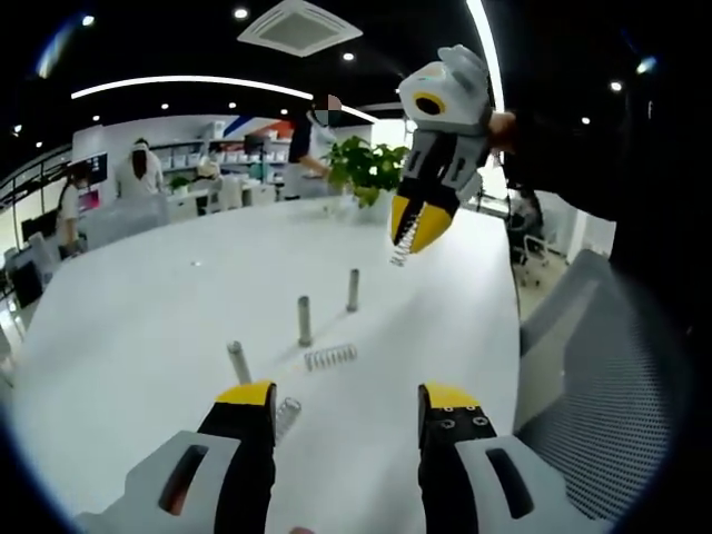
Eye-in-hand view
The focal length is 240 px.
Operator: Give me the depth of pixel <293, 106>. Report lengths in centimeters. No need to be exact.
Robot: 405 centimeters
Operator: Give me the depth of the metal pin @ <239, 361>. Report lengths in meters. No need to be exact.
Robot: 0.16 meters
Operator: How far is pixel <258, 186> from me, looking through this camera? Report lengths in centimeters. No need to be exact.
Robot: 284 centimeters
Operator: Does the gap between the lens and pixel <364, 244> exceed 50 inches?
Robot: no
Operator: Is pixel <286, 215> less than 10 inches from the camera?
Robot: no
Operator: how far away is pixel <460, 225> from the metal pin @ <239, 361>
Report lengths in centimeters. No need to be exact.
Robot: 109 centimeters
